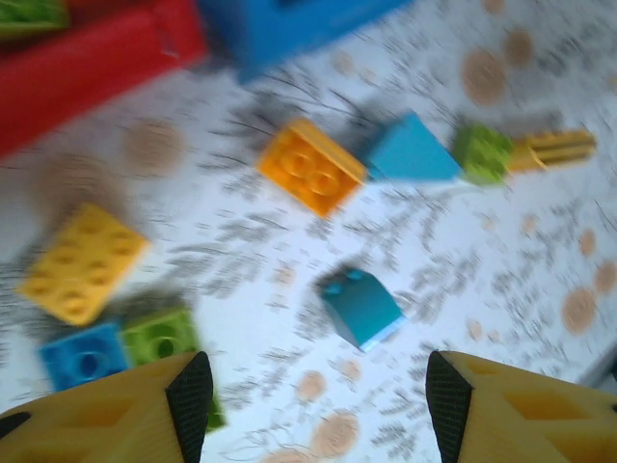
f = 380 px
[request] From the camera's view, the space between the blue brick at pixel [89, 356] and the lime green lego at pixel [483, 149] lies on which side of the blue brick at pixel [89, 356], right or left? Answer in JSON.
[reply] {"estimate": "right"}
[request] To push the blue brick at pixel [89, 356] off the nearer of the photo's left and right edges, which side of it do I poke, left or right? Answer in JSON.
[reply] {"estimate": "right"}
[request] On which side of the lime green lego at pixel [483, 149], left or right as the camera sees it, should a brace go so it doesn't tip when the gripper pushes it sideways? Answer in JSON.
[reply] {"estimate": "right"}
